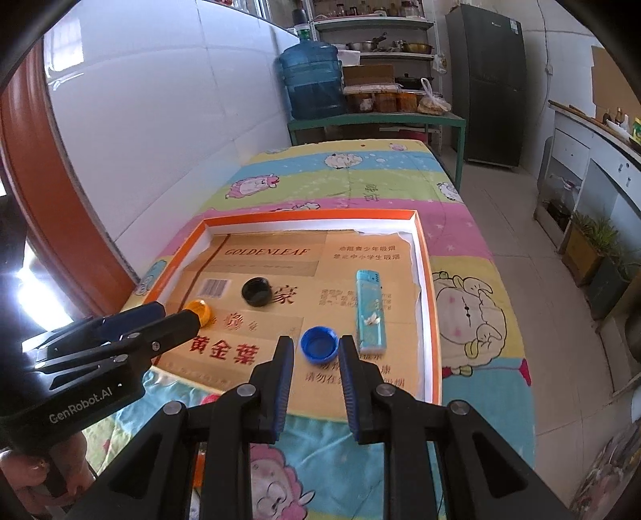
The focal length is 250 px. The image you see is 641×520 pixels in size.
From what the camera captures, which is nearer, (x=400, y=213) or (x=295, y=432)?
(x=295, y=432)

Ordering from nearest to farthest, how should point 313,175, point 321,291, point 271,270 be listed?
point 321,291 → point 271,270 → point 313,175

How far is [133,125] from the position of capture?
0.864 feet

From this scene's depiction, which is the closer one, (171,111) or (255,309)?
(255,309)

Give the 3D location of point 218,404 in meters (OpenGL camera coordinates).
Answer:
(-0.032, -0.041, -0.069)

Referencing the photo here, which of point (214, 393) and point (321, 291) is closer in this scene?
point (214, 393)

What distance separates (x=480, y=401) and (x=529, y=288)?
988 millimetres

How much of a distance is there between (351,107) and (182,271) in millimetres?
1066

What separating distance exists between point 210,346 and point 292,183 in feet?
1.147

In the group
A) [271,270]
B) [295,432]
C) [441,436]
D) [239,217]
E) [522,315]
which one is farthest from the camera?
[522,315]

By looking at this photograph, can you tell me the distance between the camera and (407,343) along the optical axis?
0.192m

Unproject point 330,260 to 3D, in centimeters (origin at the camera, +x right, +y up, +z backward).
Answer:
(1.4, 2.1, -27.2)

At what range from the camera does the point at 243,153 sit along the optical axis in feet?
2.075

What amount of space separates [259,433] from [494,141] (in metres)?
2.350

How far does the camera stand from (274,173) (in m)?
0.509

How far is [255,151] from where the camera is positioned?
2.304ft

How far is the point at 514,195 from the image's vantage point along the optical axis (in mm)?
1241

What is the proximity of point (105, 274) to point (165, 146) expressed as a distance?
26.2cm

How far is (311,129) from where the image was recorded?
4.236 ft

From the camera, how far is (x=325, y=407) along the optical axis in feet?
0.548

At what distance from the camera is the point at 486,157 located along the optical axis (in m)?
1.540

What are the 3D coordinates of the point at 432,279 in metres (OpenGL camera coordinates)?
(0.098, 0.000, -0.195)

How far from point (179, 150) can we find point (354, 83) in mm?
931
